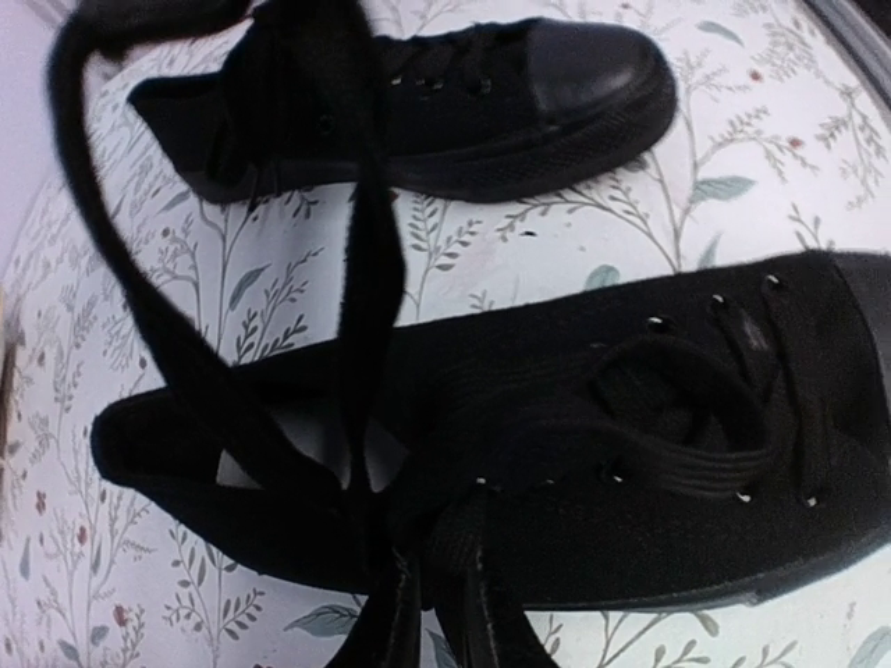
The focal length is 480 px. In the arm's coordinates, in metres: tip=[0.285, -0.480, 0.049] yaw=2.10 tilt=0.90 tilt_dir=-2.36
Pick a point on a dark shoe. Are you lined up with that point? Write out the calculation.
Dark shoe: at (670, 441)
Where the gripper would land, going straight down: (443, 567)
Gap right in the image ≈ 0.048 m
Gap up in the image ≈ 0.023 m
Image right, in the arm's axes = (cos(yaw), sin(yaw)) = (cos(2.10), sin(2.10)) = (-0.505, 0.863)
Image up, in the arm's axes = (-sin(yaw), cos(yaw)) = (-0.863, -0.505)
Move = gap right × image right + gap up × image up = 0.048 × (-0.505, 0.863) + 0.023 × (-0.863, -0.505) = (-0.044, 0.030) m
New position = tip + move = (0.285, -0.480) + (-0.044, 0.030) = (0.241, -0.450) m
Length of the move = √((-0.044)² + 0.030²) = 0.053 m
Lined up (within 0.02 m)? 0.053 ≥ 0.02, so no
